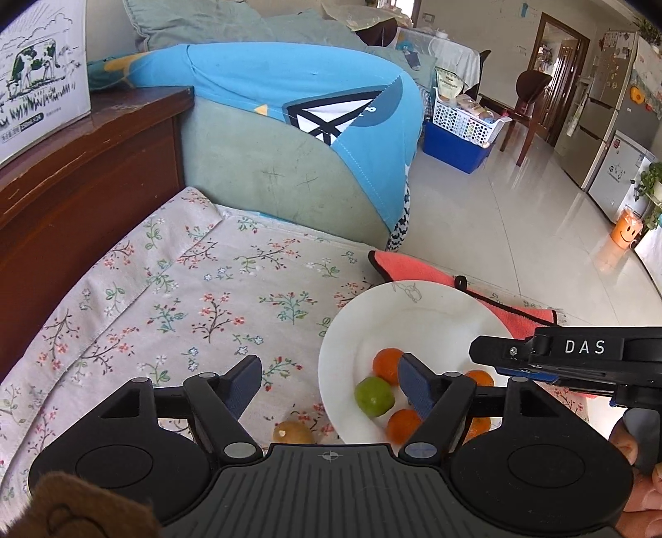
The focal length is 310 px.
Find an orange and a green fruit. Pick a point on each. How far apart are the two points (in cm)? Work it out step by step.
Orange: pixel (384, 363), depth ≈ 24.8 cm
Green fruit: pixel (373, 395), depth ≈ 22.9 cm
Difference across the image ≈ 2.4 cm
Depth difference = 24.8 - 22.9 = 1.9 cm
Distance = √(difference across the image² + depth difference²) = √(2.4² + 1.9²) = 3.1 cm
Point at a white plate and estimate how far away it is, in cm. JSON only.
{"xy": [428, 320], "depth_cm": 30.7}
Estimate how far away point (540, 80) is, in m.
1.51
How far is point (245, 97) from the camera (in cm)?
31.4
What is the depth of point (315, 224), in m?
0.42
